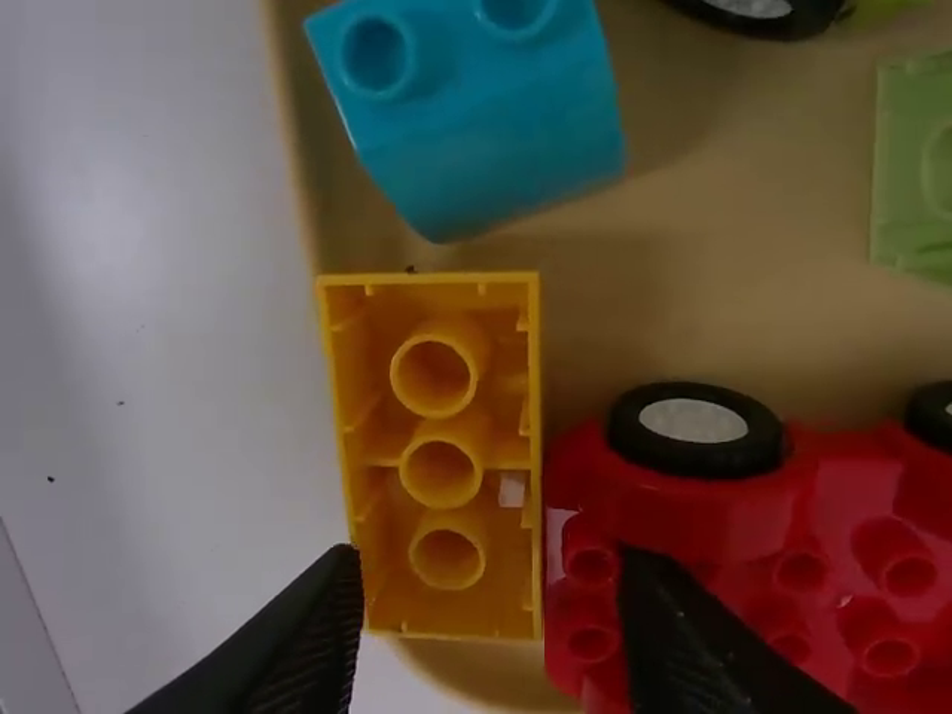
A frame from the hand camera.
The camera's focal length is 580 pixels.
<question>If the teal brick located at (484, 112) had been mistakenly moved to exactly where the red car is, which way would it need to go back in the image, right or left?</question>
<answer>Left</answer>
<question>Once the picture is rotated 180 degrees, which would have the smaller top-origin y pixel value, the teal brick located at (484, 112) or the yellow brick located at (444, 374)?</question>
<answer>The yellow brick</answer>
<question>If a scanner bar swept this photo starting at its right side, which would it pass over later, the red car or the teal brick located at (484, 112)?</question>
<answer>The teal brick</answer>
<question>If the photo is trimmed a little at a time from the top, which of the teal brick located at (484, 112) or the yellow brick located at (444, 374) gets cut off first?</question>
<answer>The teal brick</answer>
